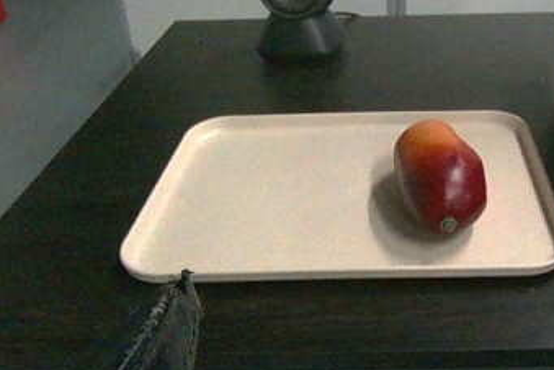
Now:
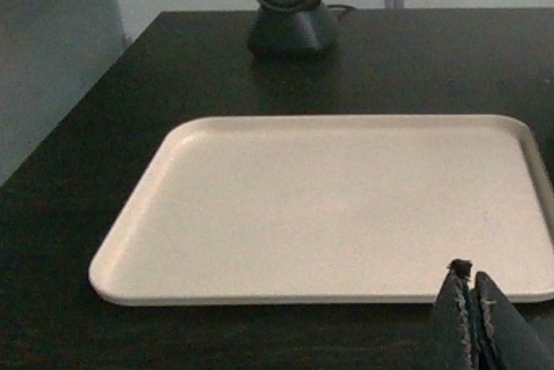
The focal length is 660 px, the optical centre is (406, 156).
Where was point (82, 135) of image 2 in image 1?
[105, 134]
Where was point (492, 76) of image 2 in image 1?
[491, 75]
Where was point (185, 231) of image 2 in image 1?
[206, 218]
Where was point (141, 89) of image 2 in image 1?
[159, 92]
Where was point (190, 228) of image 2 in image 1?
[210, 215]
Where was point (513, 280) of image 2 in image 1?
[511, 256]
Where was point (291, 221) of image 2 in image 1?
[304, 208]
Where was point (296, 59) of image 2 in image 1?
[305, 63]
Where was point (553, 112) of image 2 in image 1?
[548, 107]
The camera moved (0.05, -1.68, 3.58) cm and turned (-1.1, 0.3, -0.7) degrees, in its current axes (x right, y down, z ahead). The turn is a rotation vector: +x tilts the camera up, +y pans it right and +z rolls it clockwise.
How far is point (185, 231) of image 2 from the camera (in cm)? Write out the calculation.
Same point in image 1: (206, 218)
Lens distortion: small
With the camera's turn undone = (206, 218) rotated by (1.1, -0.3, 0.7) degrees = (202, 203)
Disparity in y = 203 - 231 = -28 px
Pixels from centre = 203 - 156 = 47 px
Depth = (focal length × move down - pixels from centre × move ahead) / disparity = (660 × (-1.68) - 47 × 3.58) / (-28) = (-1108.8 - 168.26) / (-28) = -1277.06 / (-28) = 45.6 cm
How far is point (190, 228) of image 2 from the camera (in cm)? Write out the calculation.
Same point in image 1: (210, 215)
Lens distortion: small
With the camera's turn undone = (210, 215) rotated by (1.1, -0.3, 0.7) degrees = (206, 200)
Disparity in y = 200 - 228 = -28 px
Pixels from centre = 200 - 156 = 44 px
Depth = (focal length × move down - pixels from centre × move ahead) / disparity = (660 × (-1.68) - 44 × 3.58) / (-28) = (-1108.8 - 157.52) / (-28) = -1266.32 / (-28) = 45.2 cm
